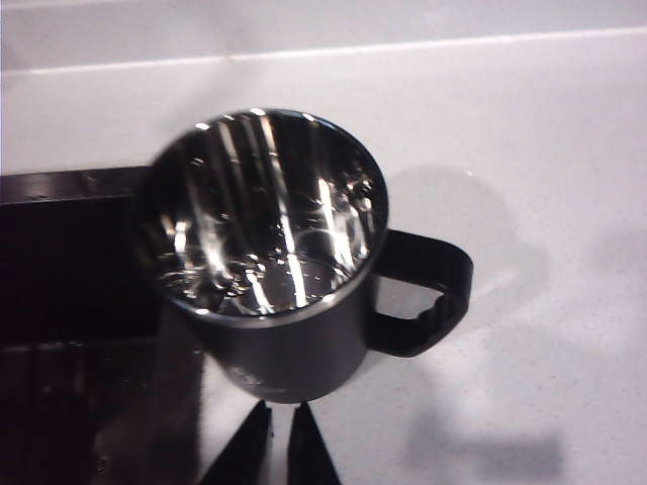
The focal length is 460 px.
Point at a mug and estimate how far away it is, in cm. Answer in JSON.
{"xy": [259, 232], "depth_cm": 20.8}
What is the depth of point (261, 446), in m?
0.087
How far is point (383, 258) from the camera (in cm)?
14.9
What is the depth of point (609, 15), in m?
0.346
